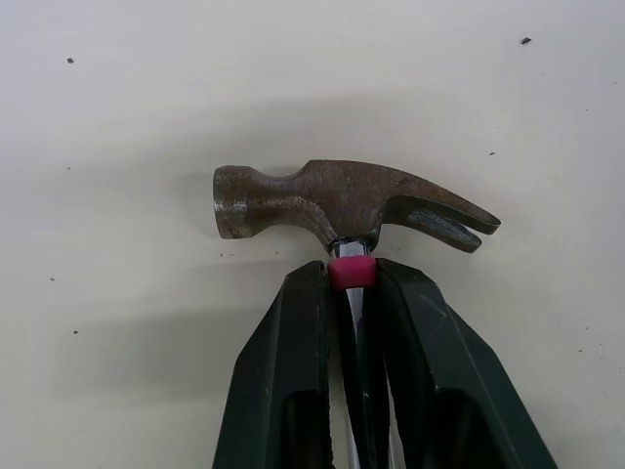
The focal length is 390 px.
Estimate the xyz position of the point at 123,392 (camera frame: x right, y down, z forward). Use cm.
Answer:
(-4.7, 3.9, 9.3)

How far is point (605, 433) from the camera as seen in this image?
94mm

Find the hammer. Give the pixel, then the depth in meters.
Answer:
[341, 207], 0.097 meters

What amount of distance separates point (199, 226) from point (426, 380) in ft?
0.25

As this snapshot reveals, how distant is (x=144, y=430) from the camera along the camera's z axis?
8.9 cm

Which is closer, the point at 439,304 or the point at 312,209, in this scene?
the point at 439,304

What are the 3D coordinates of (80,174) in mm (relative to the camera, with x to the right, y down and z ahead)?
(-72, -18, 116)

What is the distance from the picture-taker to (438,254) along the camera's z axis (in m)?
0.11

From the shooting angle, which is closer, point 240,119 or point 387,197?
point 387,197

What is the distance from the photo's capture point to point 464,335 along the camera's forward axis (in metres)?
0.07

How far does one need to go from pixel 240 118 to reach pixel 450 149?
0.07 metres

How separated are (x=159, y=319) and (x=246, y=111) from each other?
6.8 centimetres

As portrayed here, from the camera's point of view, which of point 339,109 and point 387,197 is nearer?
point 387,197

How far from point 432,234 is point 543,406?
2.01 inches

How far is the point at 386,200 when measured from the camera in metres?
0.10

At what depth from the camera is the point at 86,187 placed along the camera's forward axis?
11.5 cm

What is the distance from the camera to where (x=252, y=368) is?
6.5 cm

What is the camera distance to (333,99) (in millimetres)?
126
